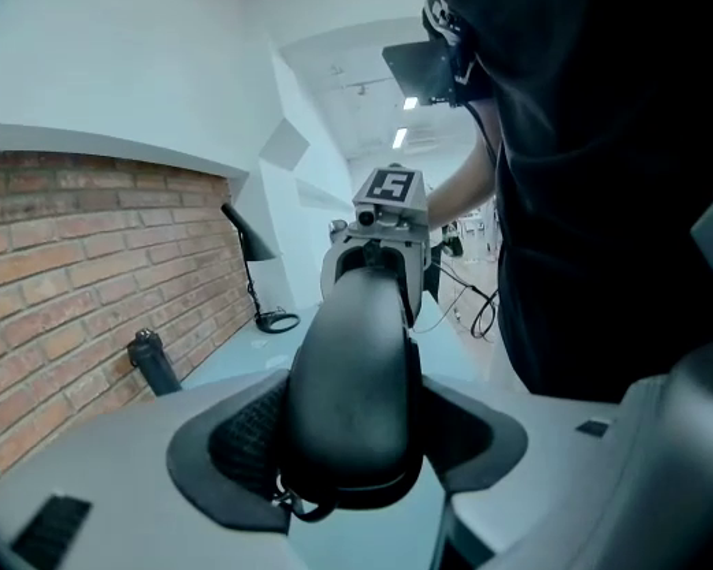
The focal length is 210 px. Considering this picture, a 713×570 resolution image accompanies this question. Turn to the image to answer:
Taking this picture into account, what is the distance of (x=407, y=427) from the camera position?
3.19 inches

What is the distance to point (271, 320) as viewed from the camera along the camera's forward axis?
2.678 feet

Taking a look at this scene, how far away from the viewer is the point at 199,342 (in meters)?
0.591

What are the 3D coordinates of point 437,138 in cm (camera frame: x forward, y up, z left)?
(413.8, 352.8, -199.8)

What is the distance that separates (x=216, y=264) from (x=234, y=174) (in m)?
0.403

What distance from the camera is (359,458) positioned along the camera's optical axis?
0.233 ft

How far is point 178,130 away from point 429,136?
5.308 metres

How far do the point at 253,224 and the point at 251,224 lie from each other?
14mm

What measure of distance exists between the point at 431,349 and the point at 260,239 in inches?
26.07

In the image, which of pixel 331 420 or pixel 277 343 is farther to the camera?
pixel 277 343

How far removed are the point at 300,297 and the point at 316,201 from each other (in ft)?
5.515

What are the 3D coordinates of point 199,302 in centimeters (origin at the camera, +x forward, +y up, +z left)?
(61.8, -7.0, 55.2)

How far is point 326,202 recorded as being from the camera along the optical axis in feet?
8.746

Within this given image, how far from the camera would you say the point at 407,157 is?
13.745 ft

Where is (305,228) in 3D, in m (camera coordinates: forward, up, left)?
(1.229, 0.349, 0.316)

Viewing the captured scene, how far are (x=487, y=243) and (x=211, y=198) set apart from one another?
4.058 meters

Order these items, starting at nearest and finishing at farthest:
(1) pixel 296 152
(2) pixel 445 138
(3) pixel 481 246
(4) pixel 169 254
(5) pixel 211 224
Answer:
1. (4) pixel 169 254
2. (5) pixel 211 224
3. (1) pixel 296 152
4. (3) pixel 481 246
5. (2) pixel 445 138

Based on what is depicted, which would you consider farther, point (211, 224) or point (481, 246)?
point (481, 246)

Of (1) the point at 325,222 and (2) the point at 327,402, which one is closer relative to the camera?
(2) the point at 327,402

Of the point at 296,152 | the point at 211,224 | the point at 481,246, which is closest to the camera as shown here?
the point at 211,224

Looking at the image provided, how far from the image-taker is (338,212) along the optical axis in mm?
3588

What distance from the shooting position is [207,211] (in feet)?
2.240

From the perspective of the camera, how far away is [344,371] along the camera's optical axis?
0.093 m
